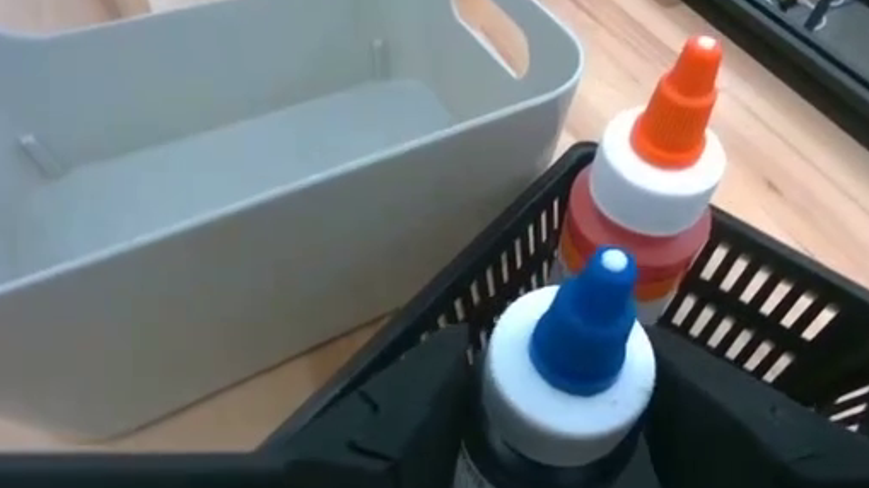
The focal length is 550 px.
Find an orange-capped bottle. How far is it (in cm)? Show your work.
Pixel: (651, 197)
Opposite edges: (601, 143), (708, 197)
Size in pixels = √((708 − 601)² + (197 − 143)²) = 120 px
True size ≈ 2.4 cm
Distance = focal length × true size / size in pixels = 550 × 2.4 / 120 = 11.0 cm
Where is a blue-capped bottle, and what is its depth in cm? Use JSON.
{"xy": [569, 359], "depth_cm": 7.5}
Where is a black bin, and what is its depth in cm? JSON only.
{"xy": [822, 306], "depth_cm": 15.6}
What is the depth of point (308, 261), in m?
0.151
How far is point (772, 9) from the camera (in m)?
0.310
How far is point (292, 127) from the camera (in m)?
0.252
